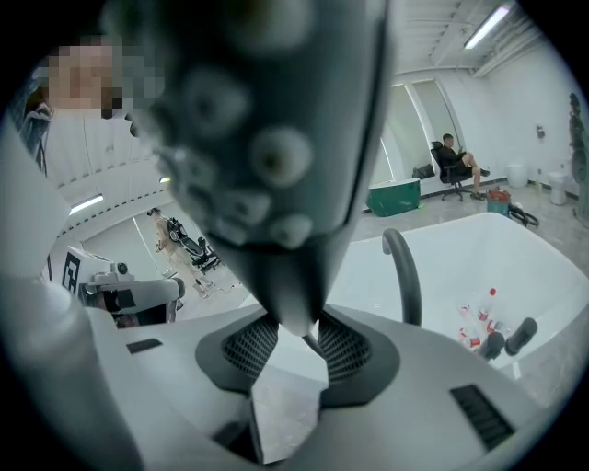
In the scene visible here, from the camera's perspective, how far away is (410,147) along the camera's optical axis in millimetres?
2235

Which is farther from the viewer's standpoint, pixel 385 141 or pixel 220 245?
pixel 385 141

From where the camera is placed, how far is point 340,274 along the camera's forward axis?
0.951 metres

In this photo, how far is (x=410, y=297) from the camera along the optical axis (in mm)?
164

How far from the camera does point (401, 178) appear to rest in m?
2.620

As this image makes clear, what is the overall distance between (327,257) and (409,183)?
294.9 centimetres

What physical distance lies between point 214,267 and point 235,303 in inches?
105.16

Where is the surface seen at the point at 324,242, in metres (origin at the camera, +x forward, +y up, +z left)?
(0.115, -0.006, -0.023)

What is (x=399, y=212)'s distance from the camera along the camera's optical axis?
235.7 cm

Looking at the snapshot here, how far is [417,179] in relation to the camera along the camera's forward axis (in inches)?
80.32

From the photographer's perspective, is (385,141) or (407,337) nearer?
(407,337)

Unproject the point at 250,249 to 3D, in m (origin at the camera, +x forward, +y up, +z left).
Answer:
(0.115, -0.013, 0.039)

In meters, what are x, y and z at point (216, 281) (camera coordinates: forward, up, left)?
(2.892, -1.075, 1.859)

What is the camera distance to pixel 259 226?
11.0 cm

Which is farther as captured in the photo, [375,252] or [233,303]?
[233,303]

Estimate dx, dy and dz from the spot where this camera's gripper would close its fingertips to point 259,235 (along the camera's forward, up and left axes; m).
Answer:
(0.005, 0.053, 0.024)

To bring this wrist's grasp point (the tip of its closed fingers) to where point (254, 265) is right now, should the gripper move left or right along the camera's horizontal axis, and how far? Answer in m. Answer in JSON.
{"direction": "left", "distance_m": 0.030}

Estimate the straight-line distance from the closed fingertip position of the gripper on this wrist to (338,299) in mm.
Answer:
1014

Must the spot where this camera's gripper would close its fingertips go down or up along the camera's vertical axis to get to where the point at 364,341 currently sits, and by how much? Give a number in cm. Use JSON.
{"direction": "down", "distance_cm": 6.1}

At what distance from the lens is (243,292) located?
2.028 metres

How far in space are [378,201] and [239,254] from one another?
2.905m

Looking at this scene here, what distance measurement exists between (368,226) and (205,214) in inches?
107.89

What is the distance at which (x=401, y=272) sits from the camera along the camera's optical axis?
0.170m

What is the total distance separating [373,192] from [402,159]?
1290 mm

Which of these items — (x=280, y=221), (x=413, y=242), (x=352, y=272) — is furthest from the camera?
(x=352, y=272)

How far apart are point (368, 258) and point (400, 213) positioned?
2245 mm

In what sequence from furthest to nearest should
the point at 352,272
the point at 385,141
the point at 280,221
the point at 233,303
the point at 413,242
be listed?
1. the point at 385,141
2. the point at 233,303
3. the point at 352,272
4. the point at 413,242
5. the point at 280,221
